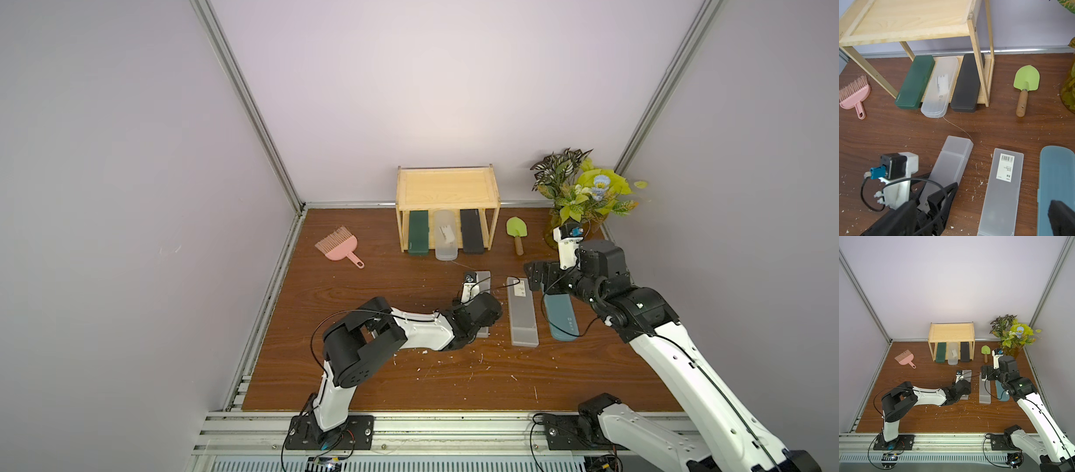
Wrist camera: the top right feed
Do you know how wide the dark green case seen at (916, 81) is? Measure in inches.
3.3
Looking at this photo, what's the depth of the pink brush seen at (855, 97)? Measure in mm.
569
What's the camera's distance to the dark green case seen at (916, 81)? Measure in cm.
48.1
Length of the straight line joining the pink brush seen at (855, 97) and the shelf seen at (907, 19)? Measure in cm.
45.8
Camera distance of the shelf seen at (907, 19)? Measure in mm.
284
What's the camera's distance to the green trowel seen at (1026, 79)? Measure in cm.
44.8
